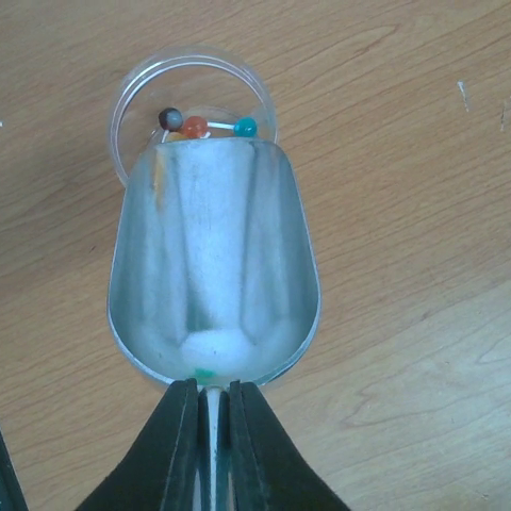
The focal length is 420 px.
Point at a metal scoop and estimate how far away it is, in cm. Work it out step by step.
Location: (214, 295)
Edge pixels: (110, 323), (317, 323)
Size in the image = 317 − 110 = 207 px
Actual size ≈ 5.7 cm
Distance = focal length × actual size ÷ size in the image = 420 × 5.7 ÷ 207 = 11.6 cm
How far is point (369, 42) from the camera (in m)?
0.255
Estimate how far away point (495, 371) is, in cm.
23.6
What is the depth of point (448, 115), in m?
0.248
